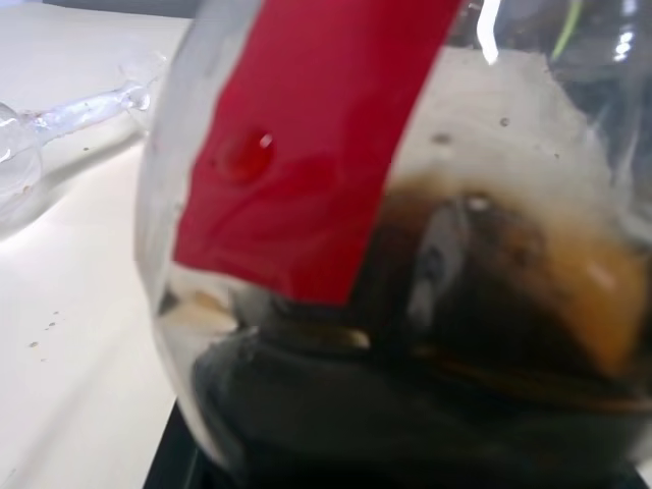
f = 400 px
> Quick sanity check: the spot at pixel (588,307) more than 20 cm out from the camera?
No.
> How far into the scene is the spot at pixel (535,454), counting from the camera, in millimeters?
86 mm.
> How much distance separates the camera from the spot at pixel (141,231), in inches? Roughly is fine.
6 in.
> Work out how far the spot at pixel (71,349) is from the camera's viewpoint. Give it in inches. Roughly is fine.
6 in.
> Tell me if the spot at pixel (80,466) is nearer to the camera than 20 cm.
Yes.
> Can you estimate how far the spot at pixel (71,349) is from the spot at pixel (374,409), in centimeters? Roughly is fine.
12 cm.
